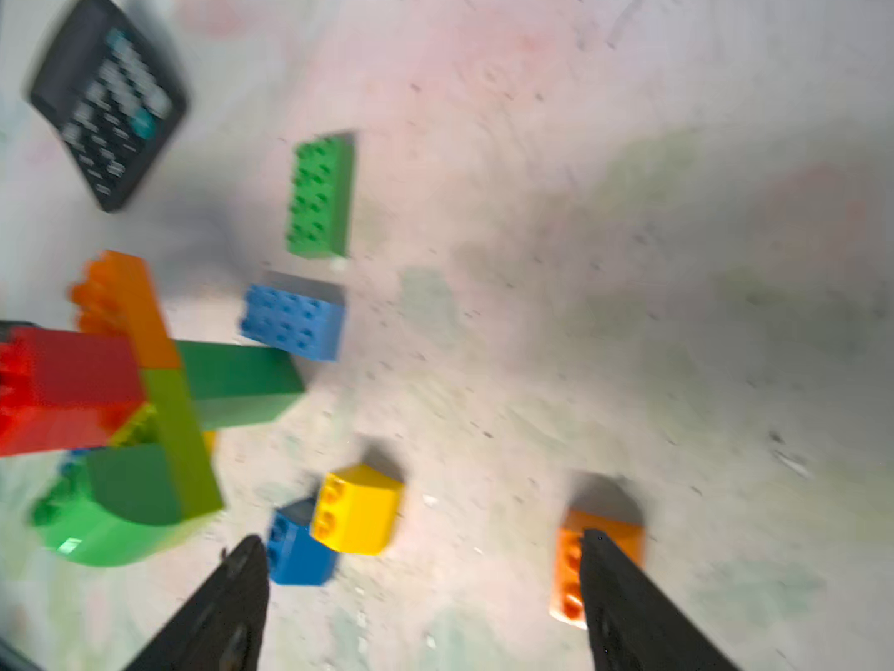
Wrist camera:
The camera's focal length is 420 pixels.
To line up with the blue brick at pixel (295,322), the gripper must shift left.
To be level with the blue brick at pixel (295,322), the gripper must still advance 16.0 cm.
